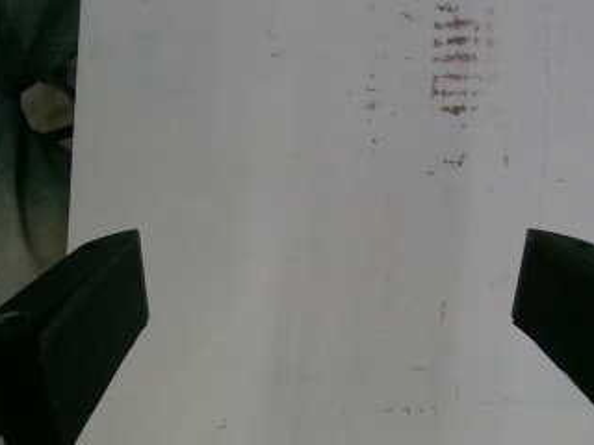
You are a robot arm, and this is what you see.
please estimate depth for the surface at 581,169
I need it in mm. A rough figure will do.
267 mm

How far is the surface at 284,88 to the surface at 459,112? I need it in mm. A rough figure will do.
114 mm

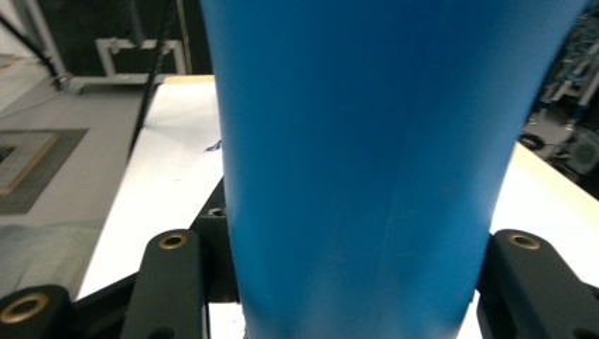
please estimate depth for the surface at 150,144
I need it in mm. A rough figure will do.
407 mm

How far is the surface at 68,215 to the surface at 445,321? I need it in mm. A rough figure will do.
1441 mm

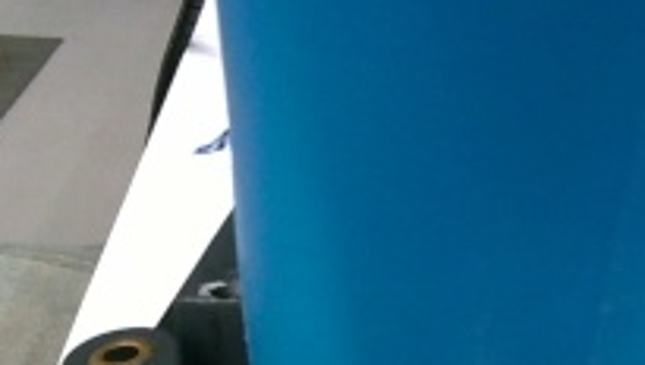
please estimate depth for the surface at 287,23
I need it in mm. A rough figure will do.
47 mm

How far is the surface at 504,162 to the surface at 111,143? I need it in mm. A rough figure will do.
1499 mm

